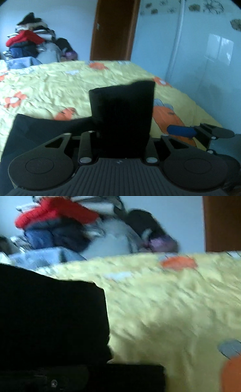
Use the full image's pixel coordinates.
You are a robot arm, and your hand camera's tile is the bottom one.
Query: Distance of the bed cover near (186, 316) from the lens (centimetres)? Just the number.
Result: 32.8
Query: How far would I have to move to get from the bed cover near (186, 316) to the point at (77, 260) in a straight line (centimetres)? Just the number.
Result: 83.4
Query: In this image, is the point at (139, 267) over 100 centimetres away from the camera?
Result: No.
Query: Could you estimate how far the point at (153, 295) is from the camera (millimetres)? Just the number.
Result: 410
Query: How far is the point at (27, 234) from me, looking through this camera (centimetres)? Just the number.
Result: 188.0
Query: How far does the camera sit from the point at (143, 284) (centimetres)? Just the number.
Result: 46.7
